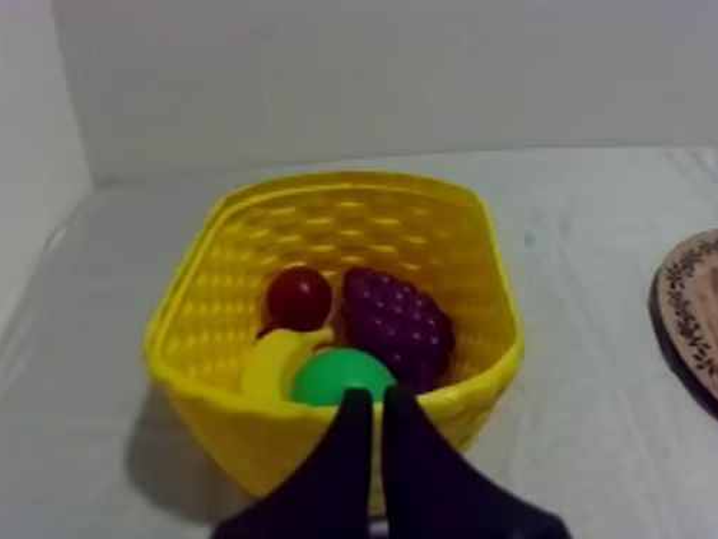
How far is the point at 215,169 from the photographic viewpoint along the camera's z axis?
2.212ft

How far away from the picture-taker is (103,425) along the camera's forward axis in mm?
358

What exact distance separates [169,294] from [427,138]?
1.442 feet

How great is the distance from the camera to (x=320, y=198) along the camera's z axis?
405 millimetres

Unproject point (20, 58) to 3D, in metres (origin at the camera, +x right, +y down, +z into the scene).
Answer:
(-0.368, -0.231, 0.490)

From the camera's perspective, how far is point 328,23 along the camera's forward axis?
22.83 inches

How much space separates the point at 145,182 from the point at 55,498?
1.500ft

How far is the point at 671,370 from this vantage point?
13.62 inches

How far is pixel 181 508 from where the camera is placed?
30.0 centimetres

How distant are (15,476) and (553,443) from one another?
0.368m

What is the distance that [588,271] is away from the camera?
451 millimetres

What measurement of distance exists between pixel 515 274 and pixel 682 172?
315mm

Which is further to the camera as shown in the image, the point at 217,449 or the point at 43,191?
the point at 43,191

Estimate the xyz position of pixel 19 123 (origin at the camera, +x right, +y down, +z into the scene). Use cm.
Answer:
(-36.4, -15.7, 49.9)

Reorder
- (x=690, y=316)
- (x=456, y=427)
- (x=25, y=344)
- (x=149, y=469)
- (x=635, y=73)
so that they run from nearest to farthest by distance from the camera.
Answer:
(x=456, y=427)
(x=149, y=469)
(x=690, y=316)
(x=25, y=344)
(x=635, y=73)

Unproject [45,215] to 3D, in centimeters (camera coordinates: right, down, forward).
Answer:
(-35.5, -6.1, 55.4)

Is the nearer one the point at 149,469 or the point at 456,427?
the point at 456,427

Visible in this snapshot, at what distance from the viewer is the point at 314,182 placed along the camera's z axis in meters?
0.406

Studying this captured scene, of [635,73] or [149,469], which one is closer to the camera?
[149,469]

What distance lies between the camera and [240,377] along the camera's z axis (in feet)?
1.175

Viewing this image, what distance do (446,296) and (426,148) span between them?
1.069 ft

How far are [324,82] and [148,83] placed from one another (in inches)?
8.41

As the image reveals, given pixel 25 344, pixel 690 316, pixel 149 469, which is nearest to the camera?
pixel 149 469
